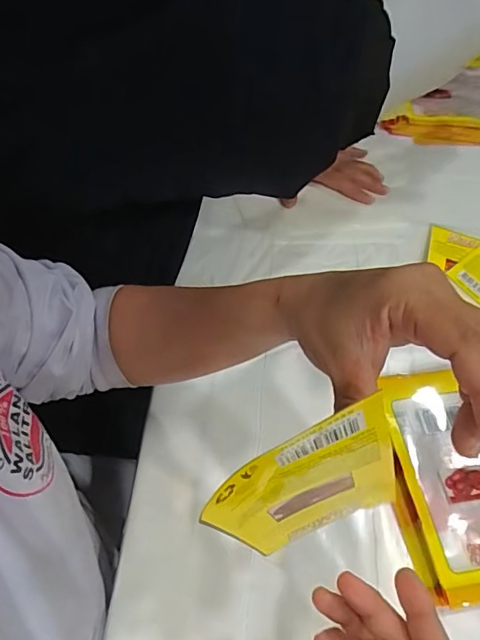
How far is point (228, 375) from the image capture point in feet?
1.51

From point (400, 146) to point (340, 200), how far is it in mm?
159

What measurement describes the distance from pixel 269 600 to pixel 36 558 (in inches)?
7.18

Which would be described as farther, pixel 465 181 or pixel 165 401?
pixel 465 181

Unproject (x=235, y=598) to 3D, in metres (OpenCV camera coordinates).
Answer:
(-0.004, 0.204, 0.355)

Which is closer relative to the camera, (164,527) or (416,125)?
(164,527)

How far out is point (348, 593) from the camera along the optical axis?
0.862ft

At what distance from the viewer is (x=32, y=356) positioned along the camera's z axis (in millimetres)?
302

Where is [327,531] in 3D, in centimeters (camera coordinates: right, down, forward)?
(6.6, 16.4, 38.1)

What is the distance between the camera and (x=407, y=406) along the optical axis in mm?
425

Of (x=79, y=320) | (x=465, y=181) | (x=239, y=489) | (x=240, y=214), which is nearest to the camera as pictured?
(x=239, y=489)

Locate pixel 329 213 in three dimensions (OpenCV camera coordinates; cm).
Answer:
(10.9, -13.1, 60.8)

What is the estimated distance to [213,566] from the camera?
365mm

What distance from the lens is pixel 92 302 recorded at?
346 millimetres

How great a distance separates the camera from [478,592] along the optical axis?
358 millimetres

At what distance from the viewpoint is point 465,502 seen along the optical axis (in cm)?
38.9

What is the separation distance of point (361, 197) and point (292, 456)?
0.49 m

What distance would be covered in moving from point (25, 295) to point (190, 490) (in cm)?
20.7

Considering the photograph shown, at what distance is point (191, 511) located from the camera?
0.39 m

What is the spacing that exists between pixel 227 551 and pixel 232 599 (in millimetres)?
32

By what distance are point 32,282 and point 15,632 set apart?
193 mm

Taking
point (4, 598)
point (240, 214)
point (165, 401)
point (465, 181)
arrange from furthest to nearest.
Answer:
point (465, 181), point (240, 214), point (165, 401), point (4, 598)

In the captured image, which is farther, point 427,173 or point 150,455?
point 427,173
